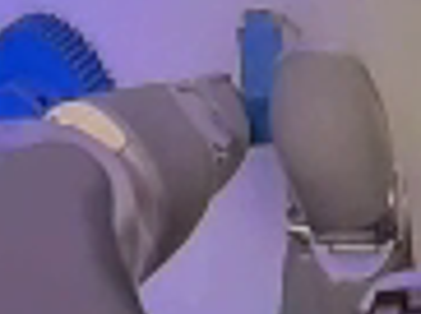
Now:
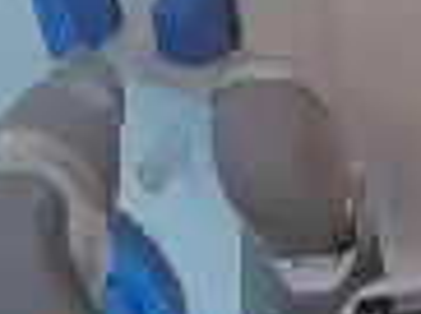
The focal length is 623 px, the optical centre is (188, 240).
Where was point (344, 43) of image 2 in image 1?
out of view
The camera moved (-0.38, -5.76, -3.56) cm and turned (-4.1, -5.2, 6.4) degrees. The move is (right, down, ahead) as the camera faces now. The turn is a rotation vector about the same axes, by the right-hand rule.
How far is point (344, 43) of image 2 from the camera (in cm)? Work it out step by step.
Match in image 1: out of view, so can't triangulate
Estimated depth ≈ 13.4 cm
